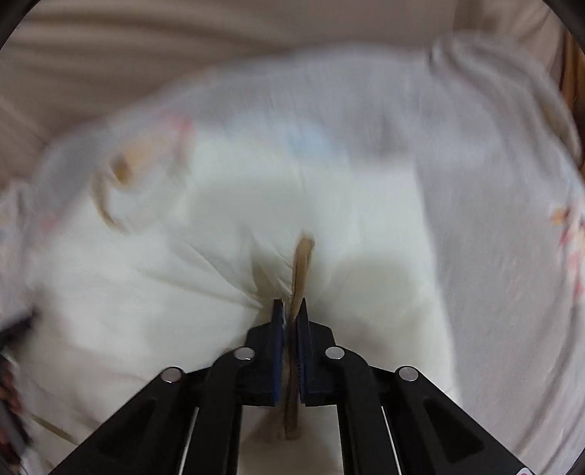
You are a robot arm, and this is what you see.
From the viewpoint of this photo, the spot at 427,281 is 16cm away.
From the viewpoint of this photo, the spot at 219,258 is 16cm away.
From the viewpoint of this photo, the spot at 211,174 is 21cm away.
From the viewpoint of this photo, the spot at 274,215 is 18cm away.
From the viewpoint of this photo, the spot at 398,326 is 14cm away.
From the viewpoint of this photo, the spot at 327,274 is 15cm away.
